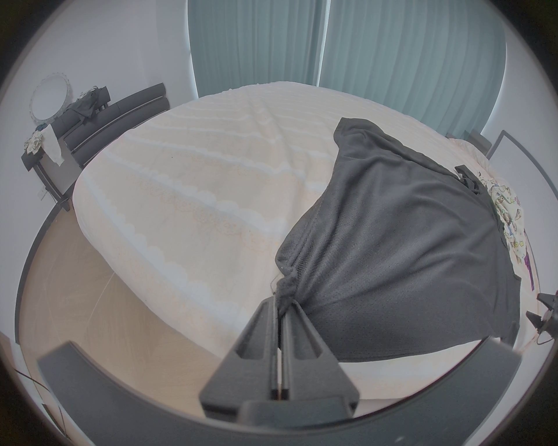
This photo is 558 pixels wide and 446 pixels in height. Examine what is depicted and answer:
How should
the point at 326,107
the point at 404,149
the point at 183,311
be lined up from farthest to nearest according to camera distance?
1. the point at 326,107
2. the point at 404,149
3. the point at 183,311

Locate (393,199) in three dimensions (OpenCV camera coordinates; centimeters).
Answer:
(13.7, -2.8, 15.1)

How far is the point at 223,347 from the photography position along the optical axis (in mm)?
84

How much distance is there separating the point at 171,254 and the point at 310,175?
6.78 inches

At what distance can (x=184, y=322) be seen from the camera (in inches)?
3.63

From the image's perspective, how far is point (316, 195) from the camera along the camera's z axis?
159 millimetres

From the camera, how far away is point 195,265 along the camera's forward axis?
10.9 centimetres

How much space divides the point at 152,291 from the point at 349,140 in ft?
1.088

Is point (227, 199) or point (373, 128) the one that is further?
point (373, 128)

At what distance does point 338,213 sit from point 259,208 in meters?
0.075

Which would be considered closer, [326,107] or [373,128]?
[373,128]

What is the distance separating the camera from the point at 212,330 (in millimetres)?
85

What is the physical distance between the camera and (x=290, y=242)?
4.71 inches

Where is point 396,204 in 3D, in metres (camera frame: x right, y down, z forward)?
(0.137, -0.021, 0.146)

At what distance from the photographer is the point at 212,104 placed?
1.302 feet

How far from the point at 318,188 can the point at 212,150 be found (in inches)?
6.70

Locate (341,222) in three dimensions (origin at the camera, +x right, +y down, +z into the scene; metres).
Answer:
(0.057, 0.000, 0.130)

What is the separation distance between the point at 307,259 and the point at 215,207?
10.2cm

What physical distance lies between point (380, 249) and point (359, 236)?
22 mm

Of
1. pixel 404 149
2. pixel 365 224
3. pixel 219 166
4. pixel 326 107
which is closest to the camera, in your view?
pixel 365 224

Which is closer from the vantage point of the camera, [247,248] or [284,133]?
[247,248]

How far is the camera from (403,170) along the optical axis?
197 mm

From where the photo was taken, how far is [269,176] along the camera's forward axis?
6.87 inches
